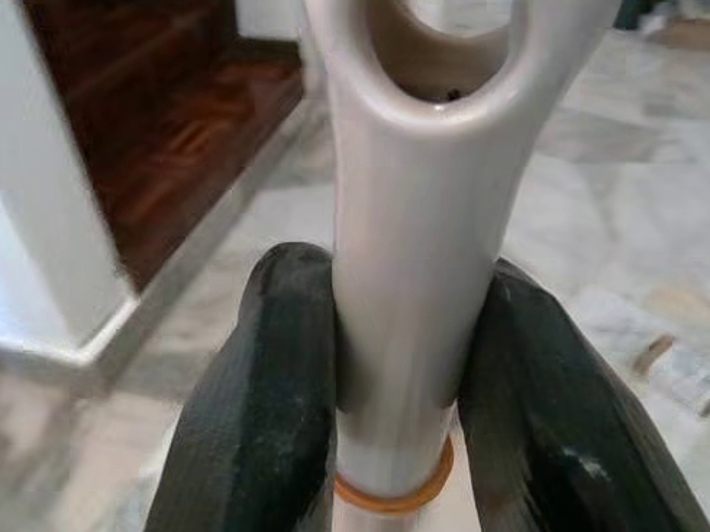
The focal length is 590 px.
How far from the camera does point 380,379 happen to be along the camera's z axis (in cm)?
8.3

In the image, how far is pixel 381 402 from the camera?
3.42 inches

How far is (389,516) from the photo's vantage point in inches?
4.38

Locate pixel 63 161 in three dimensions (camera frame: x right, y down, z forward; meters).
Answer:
(-0.420, -0.150, 0.844)

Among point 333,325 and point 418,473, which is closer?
point 333,325

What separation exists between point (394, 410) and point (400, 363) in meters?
0.012

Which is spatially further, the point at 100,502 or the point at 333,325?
the point at 100,502

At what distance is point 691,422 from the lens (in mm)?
918

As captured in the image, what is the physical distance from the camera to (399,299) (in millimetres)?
73

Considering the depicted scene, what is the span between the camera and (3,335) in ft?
3.265

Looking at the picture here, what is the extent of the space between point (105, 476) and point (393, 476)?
0.931m

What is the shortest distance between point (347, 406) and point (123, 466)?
37.02 inches

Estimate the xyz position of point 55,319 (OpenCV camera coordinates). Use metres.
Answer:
(-0.460, 0.082, 0.914)

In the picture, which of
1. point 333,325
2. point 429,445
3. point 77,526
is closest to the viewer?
point 333,325

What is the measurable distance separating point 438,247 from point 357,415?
0.034m

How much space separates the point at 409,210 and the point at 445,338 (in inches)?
0.89

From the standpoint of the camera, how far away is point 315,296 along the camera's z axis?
0.074m

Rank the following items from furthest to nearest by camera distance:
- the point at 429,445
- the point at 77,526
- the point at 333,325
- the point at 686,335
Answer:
the point at 686,335, the point at 77,526, the point at 429,445, the point at 333,325

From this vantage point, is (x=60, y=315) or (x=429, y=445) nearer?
(x=429, y=445)

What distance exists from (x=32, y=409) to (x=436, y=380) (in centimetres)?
109.4

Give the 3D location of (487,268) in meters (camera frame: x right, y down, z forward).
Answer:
(0.017, 0.000, 0.075)

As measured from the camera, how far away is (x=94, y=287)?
0.960 m

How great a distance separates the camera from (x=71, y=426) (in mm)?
970
